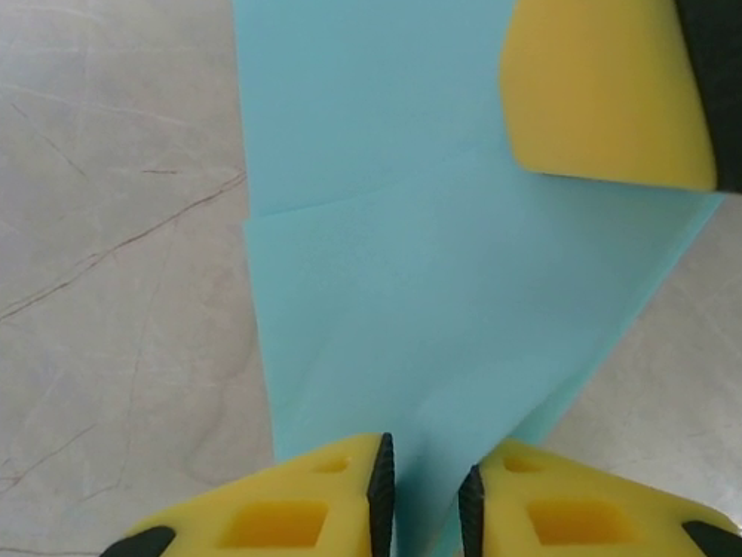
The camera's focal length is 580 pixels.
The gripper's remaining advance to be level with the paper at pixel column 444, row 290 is 2.4 cm.
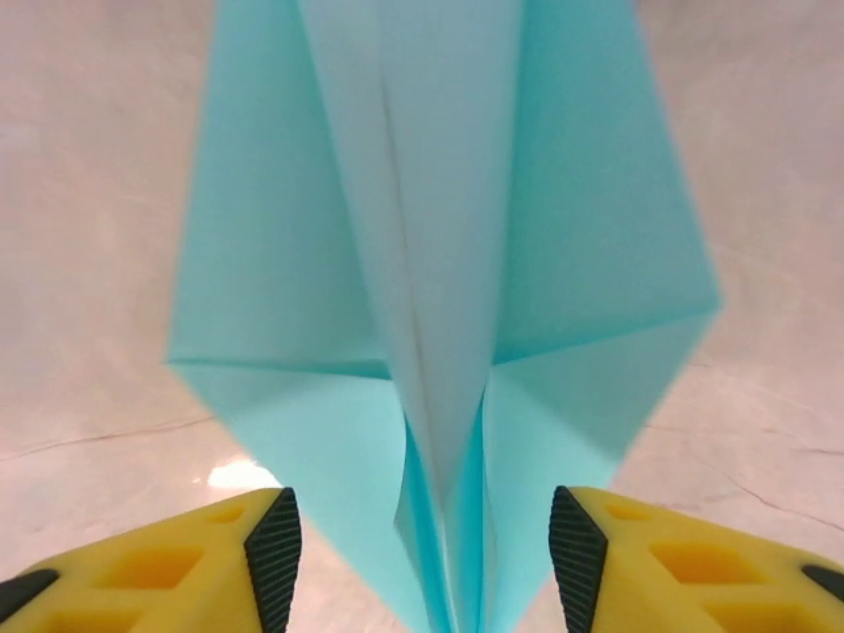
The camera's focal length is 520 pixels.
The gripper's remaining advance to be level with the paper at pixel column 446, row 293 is 4.9 cm.
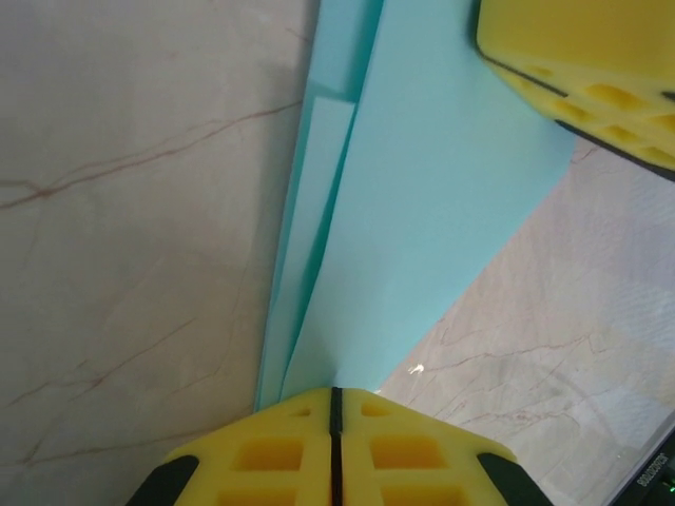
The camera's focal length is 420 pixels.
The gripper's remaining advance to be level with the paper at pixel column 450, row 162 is 2.6 cm.
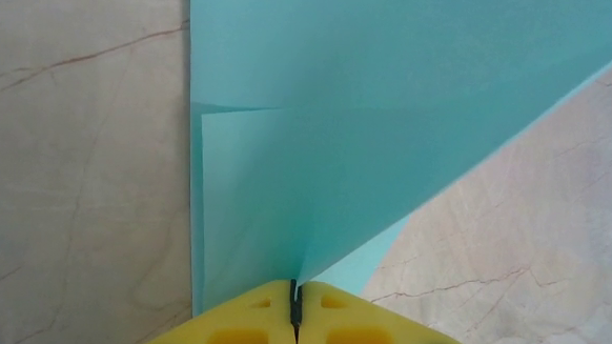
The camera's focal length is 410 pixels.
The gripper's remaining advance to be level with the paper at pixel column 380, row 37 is 4.2 cm.
